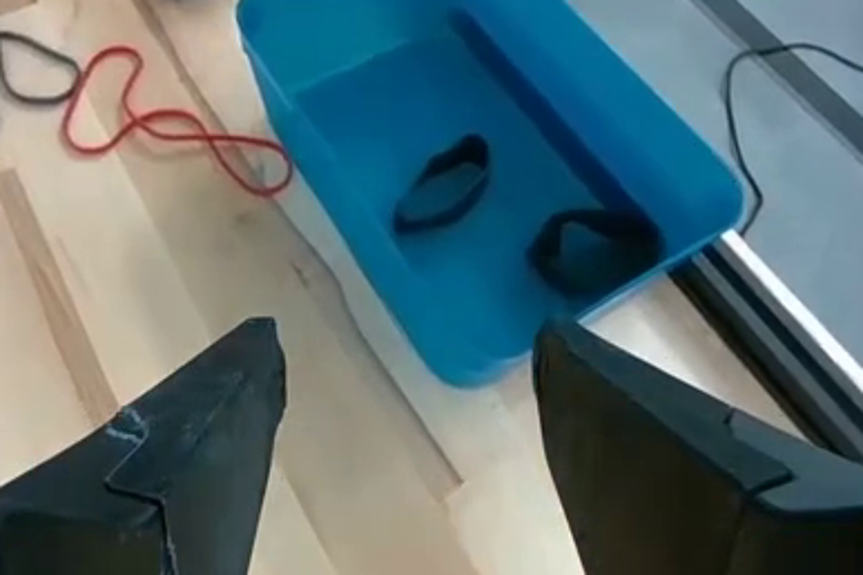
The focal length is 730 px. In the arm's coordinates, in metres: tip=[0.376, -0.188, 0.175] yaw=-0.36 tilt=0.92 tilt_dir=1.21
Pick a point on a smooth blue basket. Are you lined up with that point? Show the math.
Smooth blue basket: pixel (422, 47)
Spot straight below the gripper: (376, 542)
Offset right in the picture ≈ 0.026 m
Offset up in the picture ≈ 0.232 m
Picture right, in the arm's axes = (cos(yaw), sin(yaw)) = (cos(-0.36), sin(-0.36)) = (0.936, -0.352)
Picture up, in the arm's axes = (-sin(yaw), cos(yaw)) = (0.352, 0.936)
Move = offset right × picture right + offset up × picture up = 0.026 × (0.936, -0.352) + 0.232 × (0.352, 0.936) = (0.106, 0.208) m
Target = tip + move = (0.376, -0.188) + (0.106, 0.208) = (0.482, 0.020) m
Length of the move = √(0.106² + 0.208²) = 0.233 m
Lined up (within 0.02 m)? 0.233 ≥ 0.02, so no
